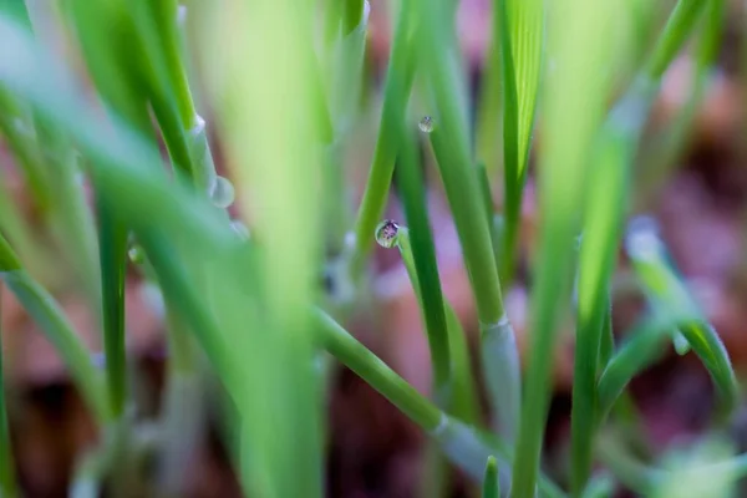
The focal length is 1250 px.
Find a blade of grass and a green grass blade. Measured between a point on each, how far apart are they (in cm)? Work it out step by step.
Blade of grass: at (594, 293), depth: about 11.5 cm
Green grass blade: at (425, 265), depth: about 12.4 cm
Gap in the image plane: about 1.5 cm
Depth gap = 12.4 - 11.5 = 0.9 cm
Total distance = sqrt(gap in the image plane^2 + depth gap^2) = sqrt(1.5^2 + 0.9^2) = 1.7 cm
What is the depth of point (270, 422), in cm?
9.4
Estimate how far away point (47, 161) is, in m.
0.168
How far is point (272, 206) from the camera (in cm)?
8.7
